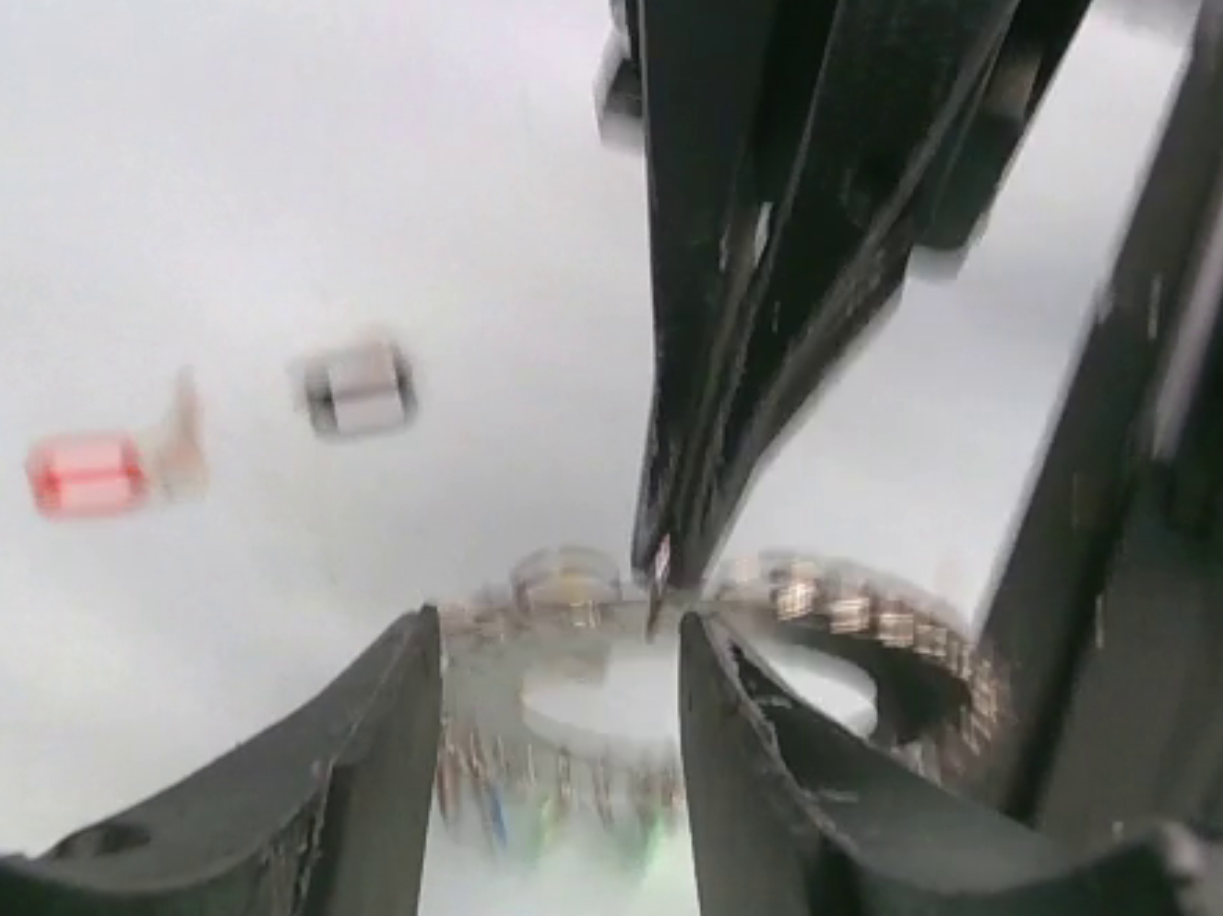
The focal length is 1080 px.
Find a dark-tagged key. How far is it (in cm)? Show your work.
Pixel: (358, 386)
Edges: (306, 400), (412, 379)
Span in the image = √((412 - 306)² + (400 - 379)²) = 108 px
Real span ≈ 4.9 cm
Depth = focal length · real span / span in the image = 1080 · 4.9 / 108 = 49.0 cm
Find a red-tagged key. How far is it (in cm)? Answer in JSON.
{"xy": [92, 474], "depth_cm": 47.1}
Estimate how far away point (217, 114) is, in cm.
58.2
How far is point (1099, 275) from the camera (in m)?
0.535
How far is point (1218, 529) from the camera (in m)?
0.456
